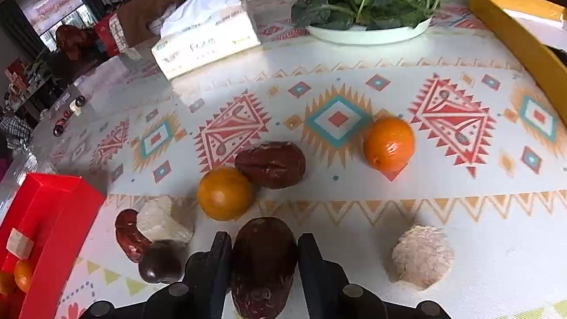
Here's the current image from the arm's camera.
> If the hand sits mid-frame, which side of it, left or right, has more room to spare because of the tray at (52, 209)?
Right
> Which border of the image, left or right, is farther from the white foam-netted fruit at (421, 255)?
Left
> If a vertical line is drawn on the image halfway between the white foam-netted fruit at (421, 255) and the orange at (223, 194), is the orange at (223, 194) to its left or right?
Left
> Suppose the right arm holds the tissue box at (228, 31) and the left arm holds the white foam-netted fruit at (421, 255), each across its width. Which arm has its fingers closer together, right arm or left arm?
Left arm
